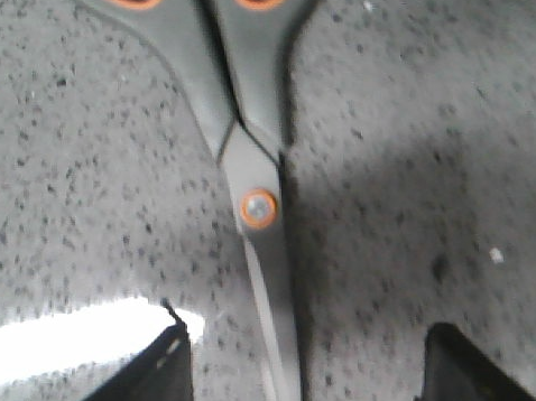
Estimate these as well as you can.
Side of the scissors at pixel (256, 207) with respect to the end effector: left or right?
Left

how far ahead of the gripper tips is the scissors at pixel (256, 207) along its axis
Roughly 0.054 metres

